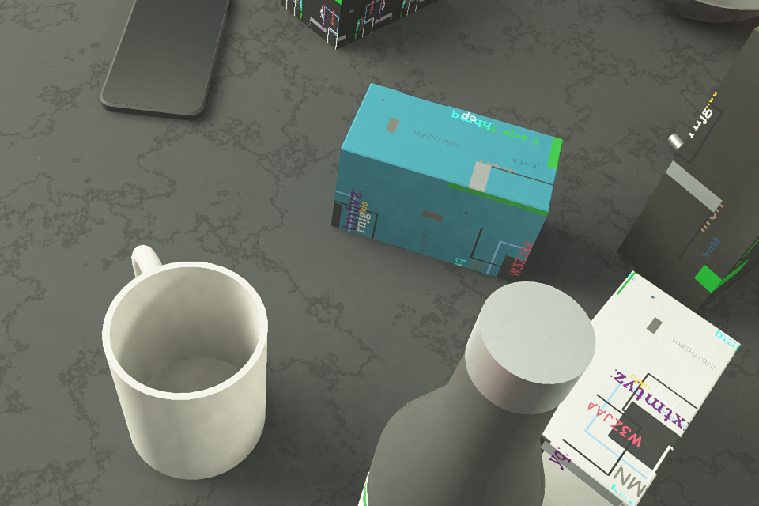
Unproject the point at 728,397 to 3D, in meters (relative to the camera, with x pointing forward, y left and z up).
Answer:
(0.466, -0.208, -0.086)

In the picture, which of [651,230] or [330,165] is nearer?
[651,230]

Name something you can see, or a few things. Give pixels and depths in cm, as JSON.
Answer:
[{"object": "mug", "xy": [188, 353], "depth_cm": 42.6}]

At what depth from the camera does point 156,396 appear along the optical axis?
0.32 meters

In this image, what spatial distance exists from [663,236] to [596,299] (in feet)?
0.18

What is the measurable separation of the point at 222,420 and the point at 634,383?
19.5 cm

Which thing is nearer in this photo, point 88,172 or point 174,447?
point 174,447

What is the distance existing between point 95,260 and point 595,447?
0.991 feet

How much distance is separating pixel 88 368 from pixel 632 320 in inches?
11.38

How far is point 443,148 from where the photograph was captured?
0.46 metres

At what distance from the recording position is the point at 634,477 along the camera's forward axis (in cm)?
34.6

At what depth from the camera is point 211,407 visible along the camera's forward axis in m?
0.34

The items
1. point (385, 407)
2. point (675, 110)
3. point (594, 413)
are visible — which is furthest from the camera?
point (675, 110)

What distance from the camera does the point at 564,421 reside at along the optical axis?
358 mm

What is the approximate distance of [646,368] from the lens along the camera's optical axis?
1.249ft

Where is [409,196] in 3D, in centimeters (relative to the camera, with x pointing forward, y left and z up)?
(46.2, -1.8, 3.3)

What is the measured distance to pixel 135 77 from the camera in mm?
552

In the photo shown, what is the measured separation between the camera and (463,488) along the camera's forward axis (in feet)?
0.77
